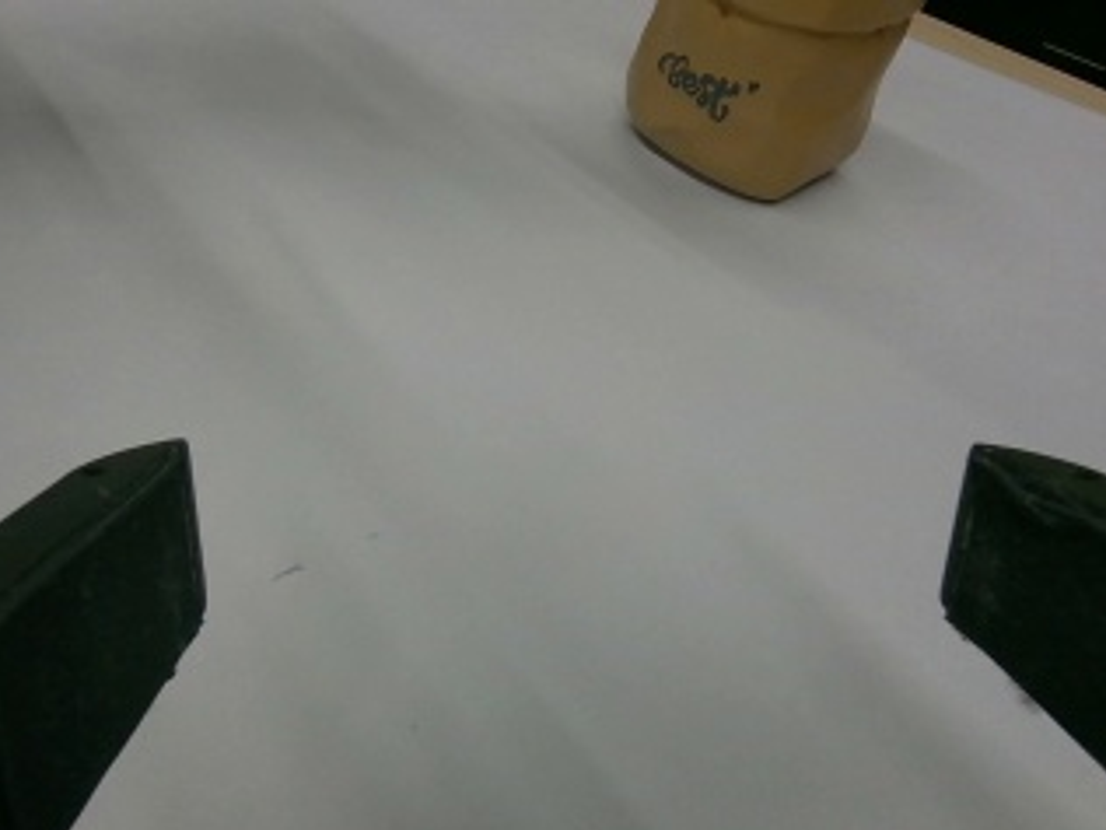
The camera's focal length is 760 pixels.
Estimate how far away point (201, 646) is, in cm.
14.6
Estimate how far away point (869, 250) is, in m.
0.248
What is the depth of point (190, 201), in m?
0.239
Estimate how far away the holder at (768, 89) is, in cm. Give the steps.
True span ≈ 8.1 cm
Edge pixels: (628, 101), (873, 101)
Apparent span = 873 - 628 = 245 px
Distance = focal length × true span / apparent span = 760 × 8.1 / 245 = 25.1 cm
